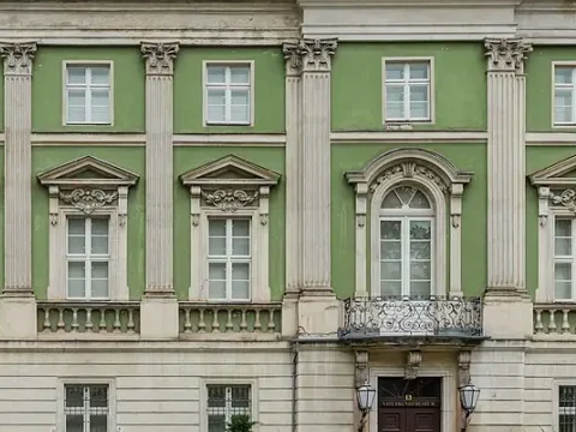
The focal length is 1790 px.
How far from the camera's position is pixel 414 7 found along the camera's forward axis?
4032cm

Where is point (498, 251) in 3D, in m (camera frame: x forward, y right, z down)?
(39.84, 4.71, 0.79)

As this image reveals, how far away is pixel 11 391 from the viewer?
40589 mm

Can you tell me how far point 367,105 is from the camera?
4043 cm

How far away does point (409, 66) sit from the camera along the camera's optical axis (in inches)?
1598

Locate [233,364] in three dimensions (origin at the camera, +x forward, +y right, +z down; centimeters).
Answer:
(4047, -122, 334)

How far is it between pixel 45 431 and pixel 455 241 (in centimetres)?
1012

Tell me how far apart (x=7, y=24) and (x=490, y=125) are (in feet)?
36.7

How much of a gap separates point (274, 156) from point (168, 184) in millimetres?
2464

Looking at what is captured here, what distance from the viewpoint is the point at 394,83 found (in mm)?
40574

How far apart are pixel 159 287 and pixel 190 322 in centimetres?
106

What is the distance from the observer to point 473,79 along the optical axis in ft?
132

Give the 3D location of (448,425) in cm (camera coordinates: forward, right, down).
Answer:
(3981, 357, 467)

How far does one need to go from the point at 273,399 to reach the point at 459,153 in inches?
273

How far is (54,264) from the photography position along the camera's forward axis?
40.9m

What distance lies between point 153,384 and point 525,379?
8355 millimetres

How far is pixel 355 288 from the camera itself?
1583 inches

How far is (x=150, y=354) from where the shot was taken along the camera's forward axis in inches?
1596
